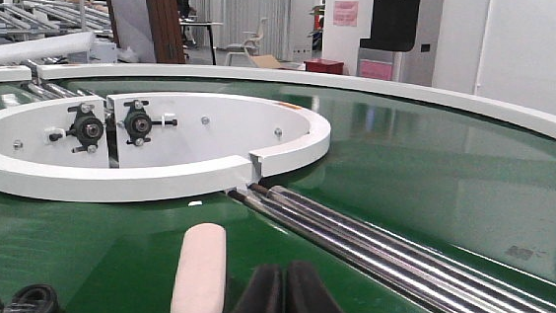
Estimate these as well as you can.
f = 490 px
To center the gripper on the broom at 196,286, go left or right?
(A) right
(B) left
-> B
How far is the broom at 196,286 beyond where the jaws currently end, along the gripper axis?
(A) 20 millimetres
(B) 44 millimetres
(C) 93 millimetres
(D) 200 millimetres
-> D
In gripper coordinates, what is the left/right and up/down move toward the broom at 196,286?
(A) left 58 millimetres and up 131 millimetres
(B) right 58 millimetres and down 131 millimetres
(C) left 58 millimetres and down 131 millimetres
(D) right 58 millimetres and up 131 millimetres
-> C
